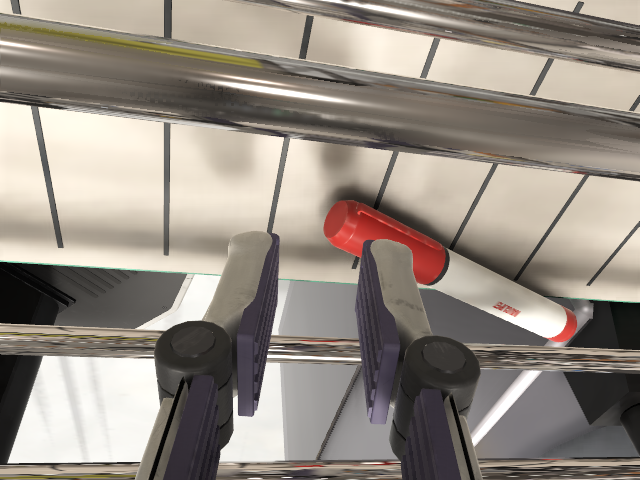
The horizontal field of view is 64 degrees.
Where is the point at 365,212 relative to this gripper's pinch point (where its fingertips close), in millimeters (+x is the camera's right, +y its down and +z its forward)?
(16, -26, 42)

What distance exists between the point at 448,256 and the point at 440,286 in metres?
0.013

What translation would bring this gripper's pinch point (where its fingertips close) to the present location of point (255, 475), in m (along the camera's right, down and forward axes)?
(-0.017, 0.049, 0.008)

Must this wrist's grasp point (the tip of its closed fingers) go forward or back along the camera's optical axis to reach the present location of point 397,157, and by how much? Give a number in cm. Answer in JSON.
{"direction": "forward", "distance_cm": 4.3}

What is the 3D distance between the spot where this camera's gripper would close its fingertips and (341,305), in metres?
0.611

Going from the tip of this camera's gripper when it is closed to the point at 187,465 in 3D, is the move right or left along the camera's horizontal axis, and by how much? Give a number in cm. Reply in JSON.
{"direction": "left", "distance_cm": 2.0}

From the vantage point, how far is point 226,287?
11.8 cm

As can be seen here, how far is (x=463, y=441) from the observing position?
8.5 cm

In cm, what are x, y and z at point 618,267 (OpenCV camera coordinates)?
(13.5, 1.2, 23.3)

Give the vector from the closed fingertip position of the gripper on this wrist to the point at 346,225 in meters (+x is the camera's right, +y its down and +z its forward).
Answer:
(0.010, -0.022, 0.041)

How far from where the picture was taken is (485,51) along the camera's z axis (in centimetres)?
15.4

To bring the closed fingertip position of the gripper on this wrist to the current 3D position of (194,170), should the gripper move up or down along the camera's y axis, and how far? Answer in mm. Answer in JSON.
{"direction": "up", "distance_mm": 40}

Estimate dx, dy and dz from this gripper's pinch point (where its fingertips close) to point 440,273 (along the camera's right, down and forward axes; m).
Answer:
(0.047, -0.004, 0.062)

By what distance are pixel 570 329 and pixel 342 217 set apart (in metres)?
0.132

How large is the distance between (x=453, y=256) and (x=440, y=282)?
0.012 meters

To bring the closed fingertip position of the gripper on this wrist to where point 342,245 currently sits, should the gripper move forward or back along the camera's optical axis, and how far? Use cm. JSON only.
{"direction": "forward", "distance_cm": 4.5}

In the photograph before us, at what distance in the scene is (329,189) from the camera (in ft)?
0.608

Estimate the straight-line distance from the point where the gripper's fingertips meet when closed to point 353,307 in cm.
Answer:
55.2

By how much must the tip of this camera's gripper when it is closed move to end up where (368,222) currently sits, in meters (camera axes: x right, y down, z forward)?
(0.018, -0.023, 0.044)

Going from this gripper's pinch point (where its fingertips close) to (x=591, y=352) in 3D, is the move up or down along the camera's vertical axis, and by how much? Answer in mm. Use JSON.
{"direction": "down", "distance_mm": 28}
